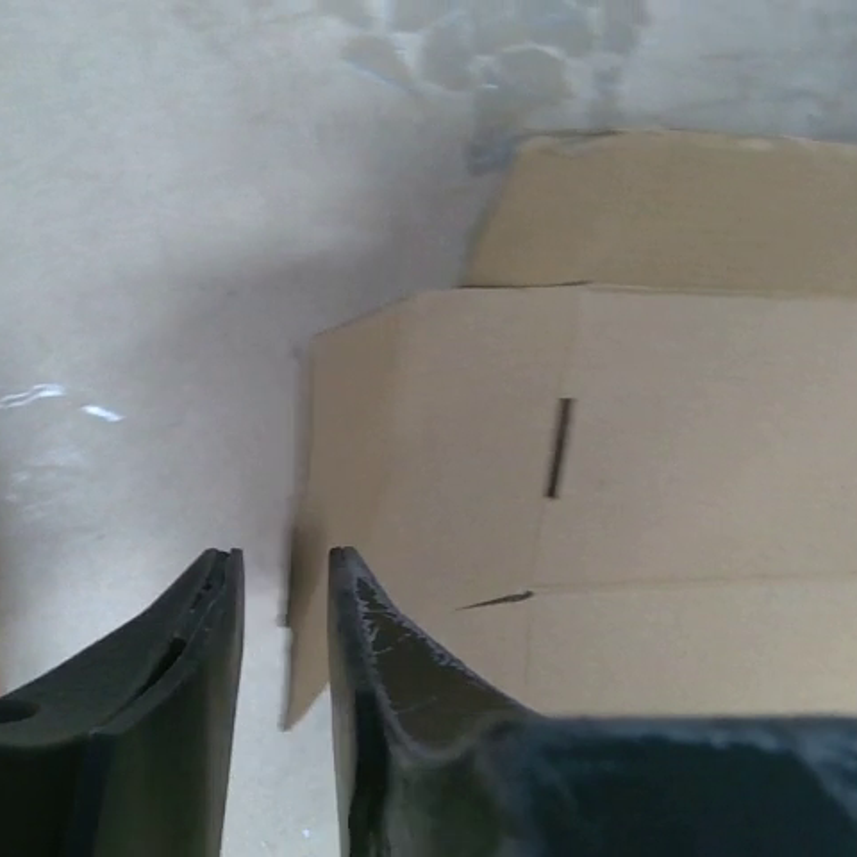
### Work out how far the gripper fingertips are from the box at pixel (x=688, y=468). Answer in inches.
5.5

